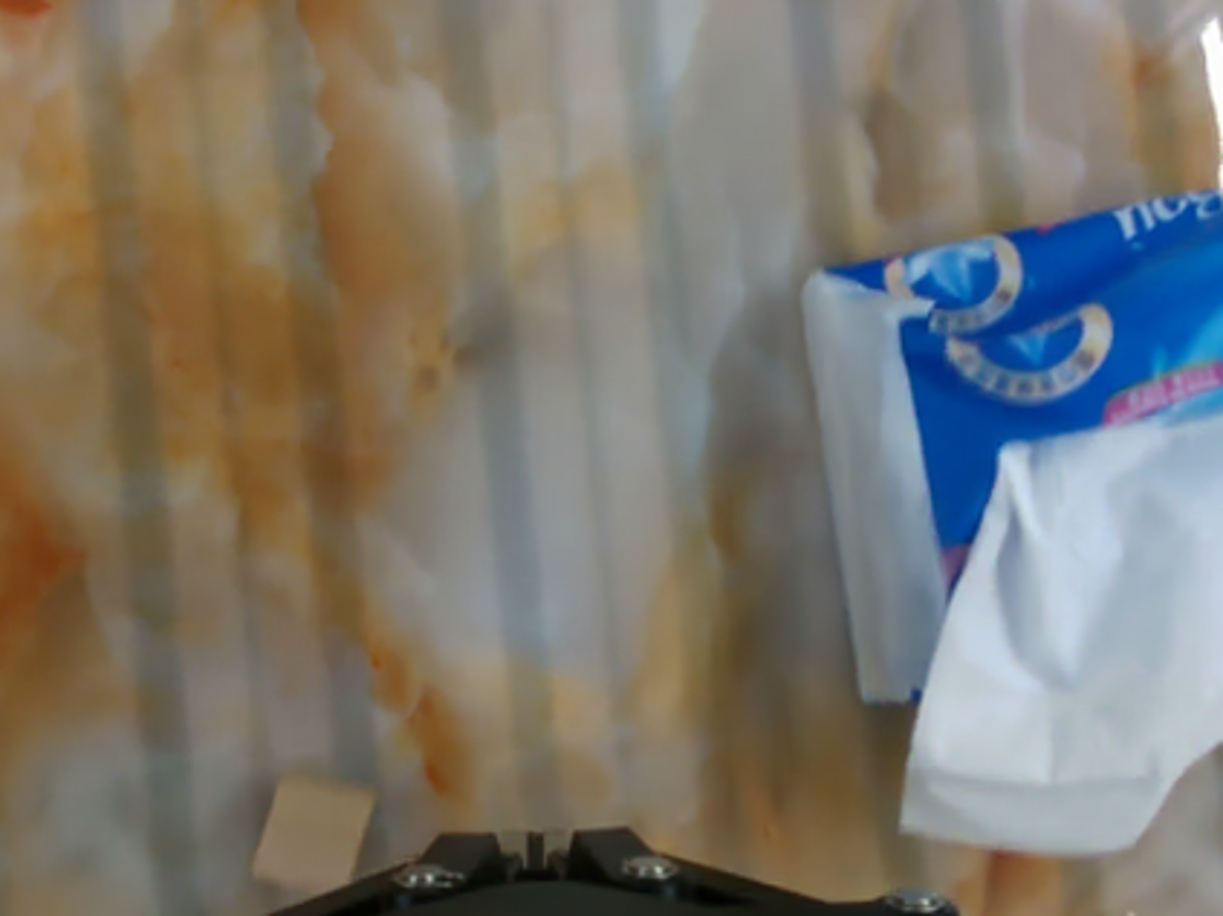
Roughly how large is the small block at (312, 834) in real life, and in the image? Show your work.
Actual size ≈ 2.3 cm
Edges: (297, 888), (329, 780)
Apparent size = √((329 − 297)² + (888 − 780)²) = 113 px
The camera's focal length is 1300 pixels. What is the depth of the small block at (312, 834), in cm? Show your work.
Depth = focal length × actual size / apparent size = 1300 × 2.3 / 113 = 26.5 cm
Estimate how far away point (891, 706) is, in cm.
29.6
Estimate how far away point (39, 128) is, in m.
0.289
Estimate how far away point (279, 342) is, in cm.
29.1
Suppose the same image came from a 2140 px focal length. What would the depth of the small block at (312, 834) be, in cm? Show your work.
Depth = focal length × actual size / apparent size = 2140 × 2.3 / 113 = 43.6 cm
